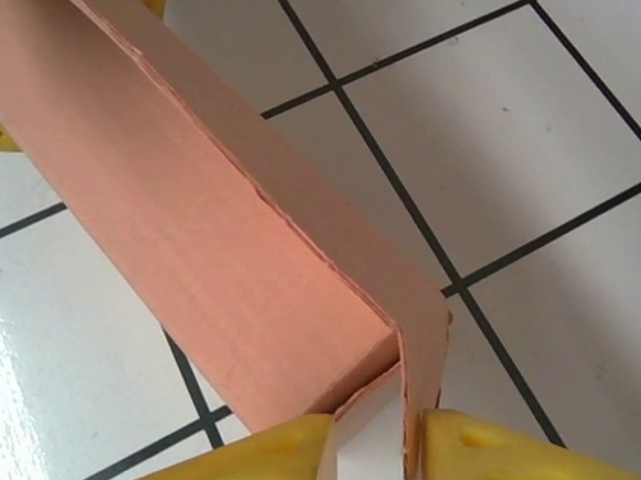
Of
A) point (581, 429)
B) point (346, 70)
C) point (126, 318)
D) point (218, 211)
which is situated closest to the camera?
point (218, 211)

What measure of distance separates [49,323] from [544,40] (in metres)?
0.231

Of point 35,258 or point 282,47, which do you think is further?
point 282,47

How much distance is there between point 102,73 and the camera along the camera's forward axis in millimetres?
131

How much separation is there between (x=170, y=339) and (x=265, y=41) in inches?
5.24

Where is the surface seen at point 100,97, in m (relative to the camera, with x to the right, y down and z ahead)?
(-0.046, -0.030, 0.129)

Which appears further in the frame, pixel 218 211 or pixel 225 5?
pixel 225 5

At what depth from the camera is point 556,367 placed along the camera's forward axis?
0.673 ft

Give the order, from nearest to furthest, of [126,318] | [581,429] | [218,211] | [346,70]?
[218,211] < [581,429] < [126,318] < [346,70]

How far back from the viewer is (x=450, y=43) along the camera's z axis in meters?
0.256

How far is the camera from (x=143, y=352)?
0.705 feet

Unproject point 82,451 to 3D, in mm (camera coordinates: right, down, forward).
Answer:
(-78, 70, 205)

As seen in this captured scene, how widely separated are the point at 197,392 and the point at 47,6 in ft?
0.423

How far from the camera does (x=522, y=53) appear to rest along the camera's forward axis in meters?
0.252

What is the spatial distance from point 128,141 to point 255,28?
158 millimetres

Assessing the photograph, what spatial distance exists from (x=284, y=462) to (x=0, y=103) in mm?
105

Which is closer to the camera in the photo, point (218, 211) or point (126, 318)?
point (218, 211)

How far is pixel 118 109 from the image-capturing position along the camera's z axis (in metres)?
0.128

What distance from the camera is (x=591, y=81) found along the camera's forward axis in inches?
9.68

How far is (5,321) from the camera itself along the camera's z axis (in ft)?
0.730

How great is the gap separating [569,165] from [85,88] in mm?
181

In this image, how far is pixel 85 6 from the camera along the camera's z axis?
106 millimetres

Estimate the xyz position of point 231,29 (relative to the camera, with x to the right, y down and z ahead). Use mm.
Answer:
(-39, -93, 265)
